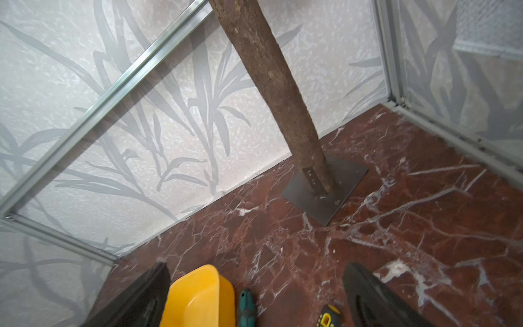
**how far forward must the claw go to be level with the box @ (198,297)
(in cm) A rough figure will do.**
18 centimetres

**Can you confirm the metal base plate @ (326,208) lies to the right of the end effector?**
yes

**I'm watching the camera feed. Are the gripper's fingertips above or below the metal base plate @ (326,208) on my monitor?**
below

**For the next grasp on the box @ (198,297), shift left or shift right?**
left

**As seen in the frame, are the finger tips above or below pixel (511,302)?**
above

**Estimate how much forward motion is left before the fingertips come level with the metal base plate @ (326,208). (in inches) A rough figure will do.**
9 inches

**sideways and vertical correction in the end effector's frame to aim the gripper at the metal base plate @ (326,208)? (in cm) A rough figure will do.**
right: 14 centimetres, down: 15 centimetres

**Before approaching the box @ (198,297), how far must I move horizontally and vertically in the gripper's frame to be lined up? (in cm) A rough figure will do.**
left: 13 centimetres, down: 35 centimetres

